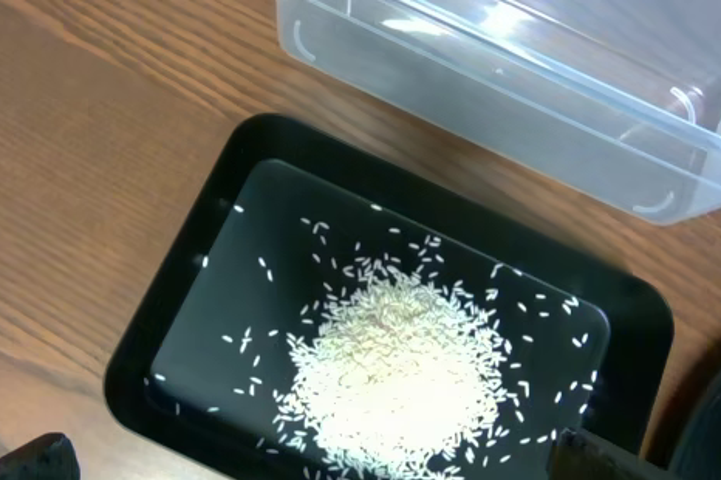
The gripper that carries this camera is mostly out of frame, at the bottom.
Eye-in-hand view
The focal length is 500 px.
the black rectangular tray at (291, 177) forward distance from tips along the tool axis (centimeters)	24.1
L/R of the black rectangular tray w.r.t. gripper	left
